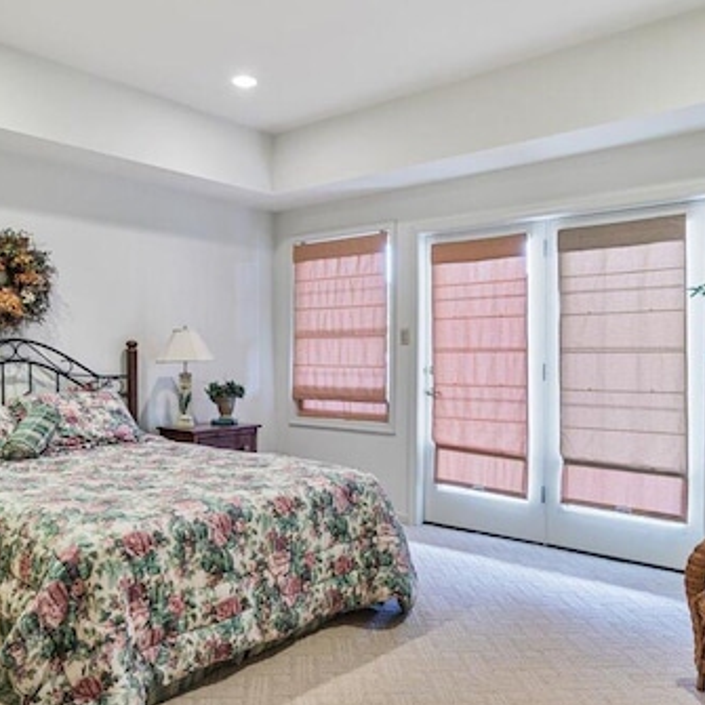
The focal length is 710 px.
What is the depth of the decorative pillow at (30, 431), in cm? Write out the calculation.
Endpoints: (49, 405), (15, 459)
Actual span: about 32.9 cm
Span in the image = sqrt((49 - 15)^2 + (459 - 405)^2) = 64 px
Distance = focal length * actual span / span in the image = 710 * 32.9 / 64 = 365.0 cm
